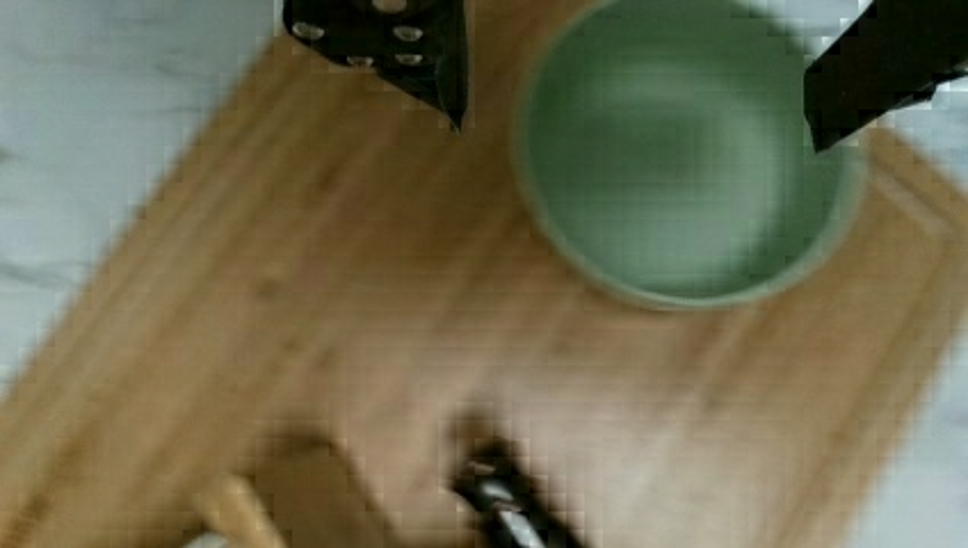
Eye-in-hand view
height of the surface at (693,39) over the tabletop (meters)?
0.031 m.
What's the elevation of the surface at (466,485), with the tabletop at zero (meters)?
0.074 m.
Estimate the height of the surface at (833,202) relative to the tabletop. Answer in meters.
0.049 m.
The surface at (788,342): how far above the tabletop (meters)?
0.000 m.
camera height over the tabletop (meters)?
0.284 m.
